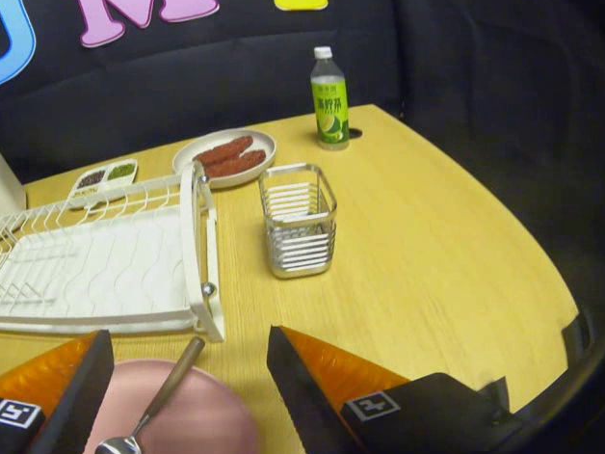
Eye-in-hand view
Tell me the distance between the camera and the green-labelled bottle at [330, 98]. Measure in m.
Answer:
Looking through the camera, the green-labelled bottle at [330, 98] is about 0.495 m away.
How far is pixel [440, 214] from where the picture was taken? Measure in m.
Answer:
Seen from the camera, pixel [440, 214] lies at a depth of 0.421 m.
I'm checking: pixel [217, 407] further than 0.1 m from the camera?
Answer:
yes
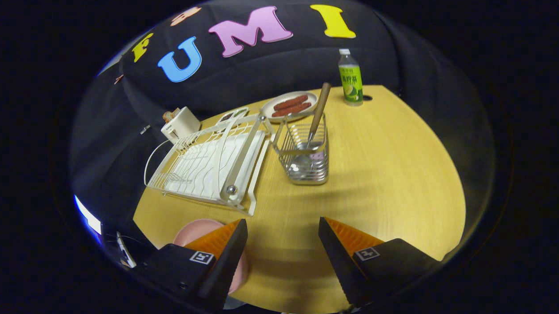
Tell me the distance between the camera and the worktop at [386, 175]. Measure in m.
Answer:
Looking through the camera, the worktop at [386, 175] is about 0.199 m away.
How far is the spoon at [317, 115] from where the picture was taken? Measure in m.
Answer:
Seen from the camera, the spoon at [317, 115] lies at a depth of 0.220 m.
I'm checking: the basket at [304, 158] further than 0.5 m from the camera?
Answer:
no
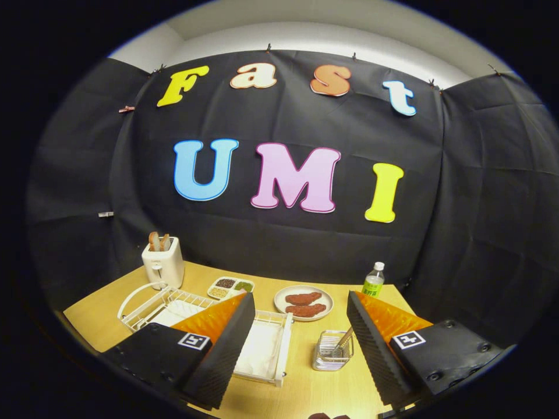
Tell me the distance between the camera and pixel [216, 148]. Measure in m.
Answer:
Looking through the camera, pixel [216, 148] is about 0.764 m away.
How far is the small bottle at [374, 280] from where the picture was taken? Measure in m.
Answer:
Seen from the camera, the small bottle at [374, 280] lies at a depth of 0.475 m.
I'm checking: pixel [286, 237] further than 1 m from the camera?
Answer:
no
